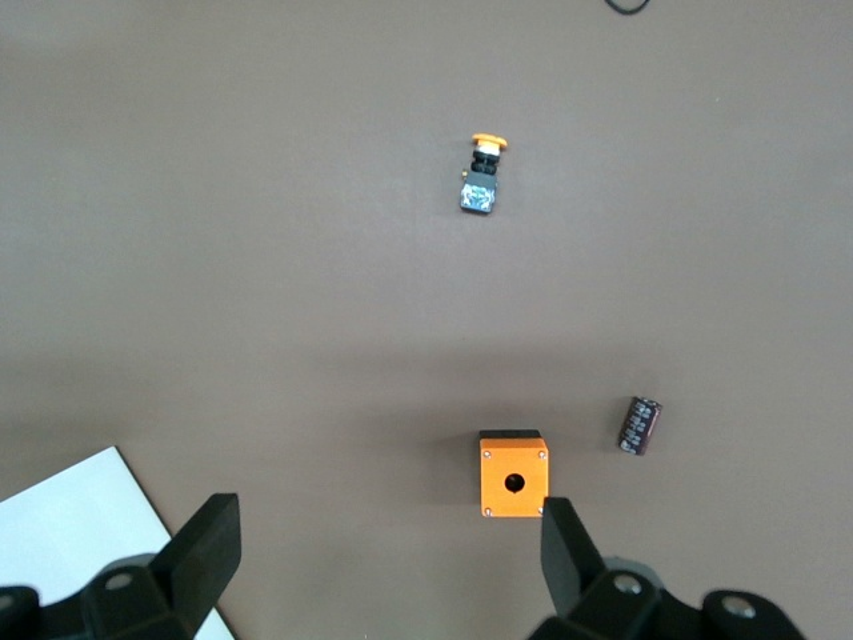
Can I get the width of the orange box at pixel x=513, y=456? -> A grasp on the orange box at pixel x=513, y=456 requires a jaw opening of about 7.2 centimeters.
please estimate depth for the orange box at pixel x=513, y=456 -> The distance from the camera to the orange box at pixel x=513, y=456 is 55.9 centimeters.
